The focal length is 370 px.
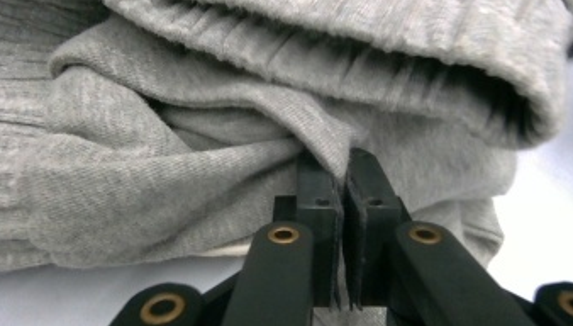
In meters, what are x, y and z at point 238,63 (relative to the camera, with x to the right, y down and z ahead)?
(-0.012, -0.026, 0.095)

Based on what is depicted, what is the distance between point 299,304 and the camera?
0.176 feet

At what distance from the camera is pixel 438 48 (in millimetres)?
77

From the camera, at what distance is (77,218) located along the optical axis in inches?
3.45

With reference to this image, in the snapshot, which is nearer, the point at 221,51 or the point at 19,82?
the point at 221,51

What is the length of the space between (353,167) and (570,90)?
20.4 centimetres

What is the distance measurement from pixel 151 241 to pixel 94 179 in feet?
0.07

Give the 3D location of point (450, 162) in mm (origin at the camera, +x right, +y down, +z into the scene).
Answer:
(47, 0, 103)

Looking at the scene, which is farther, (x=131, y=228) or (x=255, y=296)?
(x=131, y=228)

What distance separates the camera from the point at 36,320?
10.5 centimetres

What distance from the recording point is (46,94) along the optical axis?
111mm

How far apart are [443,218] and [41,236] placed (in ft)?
0.36

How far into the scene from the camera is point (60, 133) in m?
0.10

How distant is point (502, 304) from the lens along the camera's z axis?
0.172 feet

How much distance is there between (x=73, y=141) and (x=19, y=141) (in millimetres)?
18

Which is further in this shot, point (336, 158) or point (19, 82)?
point (19, 82)

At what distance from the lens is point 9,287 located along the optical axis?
102mm

